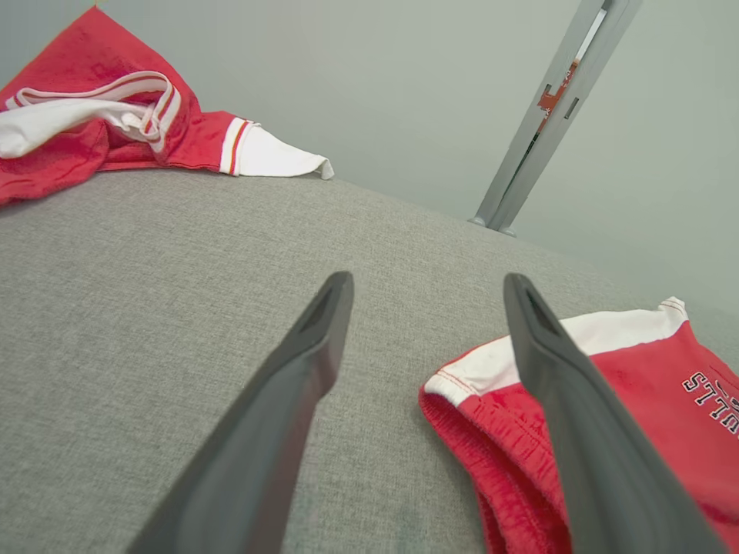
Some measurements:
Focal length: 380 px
Find how much deeper the surface at (644, 204) is than the surface at (46, 396) in this image. Answer in meters.
Something like 0.462 m.

Let me know the depth of the surface at (322, 451). Answer in meters.
Roughly 0.181 m from the viewpoint.

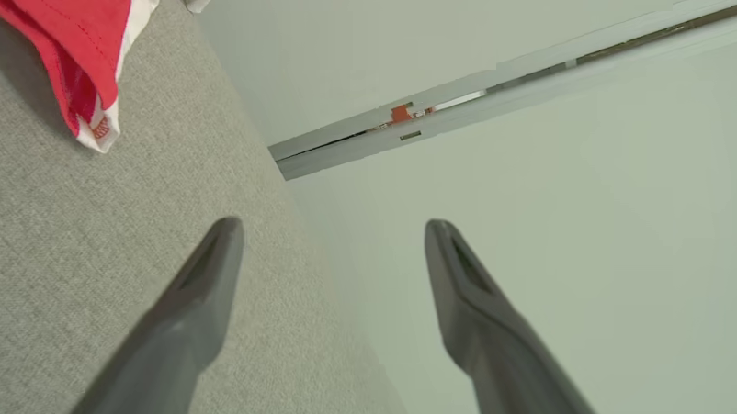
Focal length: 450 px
Find how much deeper the surface at (719, 139) is than the surface at (323, 358) in this image. Answer in meters.
Something like 0.374 m.

Let me know the depth of the surface at (251, 100). Answer in meters.
Roughly 0.716 m from the viewpoint.

